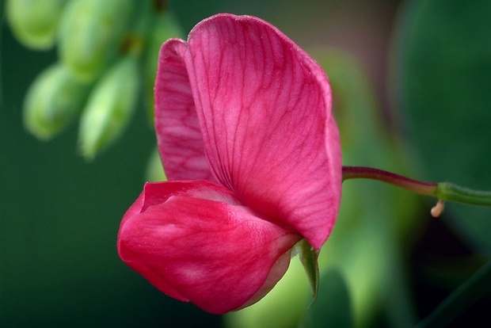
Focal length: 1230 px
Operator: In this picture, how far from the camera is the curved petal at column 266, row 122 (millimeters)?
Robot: 94 mm
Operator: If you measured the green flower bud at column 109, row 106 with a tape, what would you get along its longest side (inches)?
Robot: 0.4 in
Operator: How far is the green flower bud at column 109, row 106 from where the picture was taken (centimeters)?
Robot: 11.5 cm
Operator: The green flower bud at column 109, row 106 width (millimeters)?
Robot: 4 mm
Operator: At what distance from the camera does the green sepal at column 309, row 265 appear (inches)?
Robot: 3.7 in
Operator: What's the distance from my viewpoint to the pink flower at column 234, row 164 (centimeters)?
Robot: 9.8 cm
